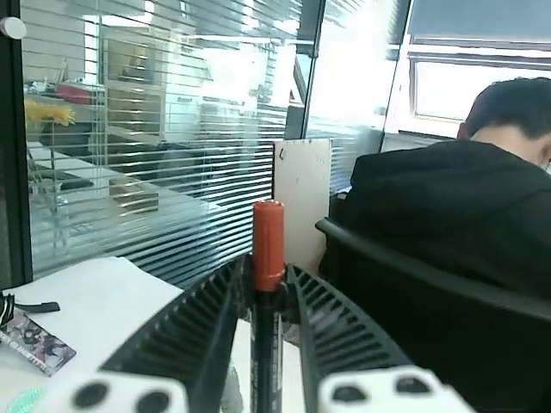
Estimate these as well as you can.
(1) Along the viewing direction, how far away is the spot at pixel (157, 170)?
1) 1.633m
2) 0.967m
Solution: 2)
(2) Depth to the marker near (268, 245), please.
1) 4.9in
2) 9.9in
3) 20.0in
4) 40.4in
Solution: 1)
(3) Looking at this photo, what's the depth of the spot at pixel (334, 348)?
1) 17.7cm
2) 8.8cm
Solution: 2)
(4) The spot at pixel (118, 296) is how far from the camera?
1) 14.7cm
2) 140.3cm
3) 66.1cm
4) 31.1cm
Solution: 3)
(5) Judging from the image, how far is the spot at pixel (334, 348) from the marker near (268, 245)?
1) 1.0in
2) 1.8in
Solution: 2)
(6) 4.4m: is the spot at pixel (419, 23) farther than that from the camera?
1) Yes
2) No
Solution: 2)
